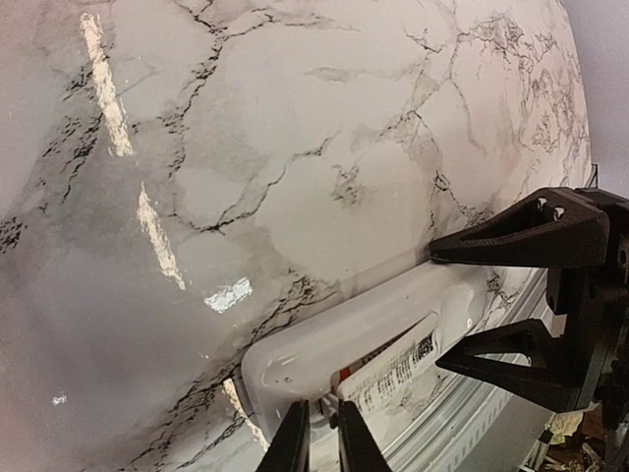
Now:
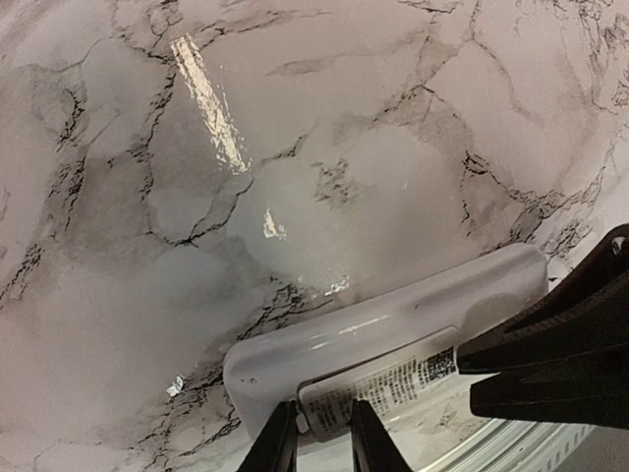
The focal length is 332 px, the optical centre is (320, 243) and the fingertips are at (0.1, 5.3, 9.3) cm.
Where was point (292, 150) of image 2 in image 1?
[319, 150]
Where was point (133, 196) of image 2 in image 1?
[159, 170]
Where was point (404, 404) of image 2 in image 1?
[402, 384]
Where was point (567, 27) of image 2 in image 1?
[509, 77]
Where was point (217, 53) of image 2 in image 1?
[264, 39]
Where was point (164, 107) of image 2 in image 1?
[206, 79]
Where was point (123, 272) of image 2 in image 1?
[135, 260]
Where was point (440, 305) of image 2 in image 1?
[425, 295]
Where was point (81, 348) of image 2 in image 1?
[67, 355]
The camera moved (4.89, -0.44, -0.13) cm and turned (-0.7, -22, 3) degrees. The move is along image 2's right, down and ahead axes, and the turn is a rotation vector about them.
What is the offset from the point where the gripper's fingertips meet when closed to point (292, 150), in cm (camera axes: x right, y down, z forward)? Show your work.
Same point in image 1: (319, 150)
Lens distortion: small
Without the rotation = (319, 150) rotated by (0.7, 22, -3) degrees = (448, 135)
Parallax in x = 448 - 292 = 156 px
Pixels from centre = 448 - 320 = 128 px
Depth = (focal length · move right - pixels from centre · move ahead) / parallax = (332 · 4.89 - 128 · (-0.13)) / 156 = (1623.48 - (-16.64)) / 156 = 1640.12 / 156 = 10.5 cm
Right of the camera = (x - centre x) · depth / focal length = (292 - 320) · 10.5 / 332 = -0.9 cm
Down from the camera = (y - centre y) · depth / focal length = (150 - 243) · 10.5 / 332 = -2.9 cm
Offset = (right, down, depth) - fingertips = (-0.9, -2.9, 10.5) - (0.1, 5.3, 9.3) = (-1.0, -8.2, 1.2) cm
Between the fingers? no
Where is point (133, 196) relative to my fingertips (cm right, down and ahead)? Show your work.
Same point in image 1: (159, 170)
Lens distortion: large, but it mostly cancels out here
Without the rotation = (159, 170) rotated by (0.7, 22, -3) degrees = (294, 178)
Parallax in x = 294 - 133 = 161 px
Pixels from centre = 294 - 320 = -26 px
Depth = (focal length · move right - pixels from centre · move ahead) / parallax = (332 · 4.89 - (-26) · (-0.13)) / 161 = (1623.48 - 3.38) / 161 = 1620.1 / 161 = 10.1 cm
Right of the camera ≈ -6.4 cm
Down from the camera ≈ -1.6 cm
Offset = (right, down, depth) - fingertips = (-6.4, -1.6, 10.1) - (0.1, 5.3, 9.3) = (-6.5, -6.9, 0.8) cm
Between the fingers? no
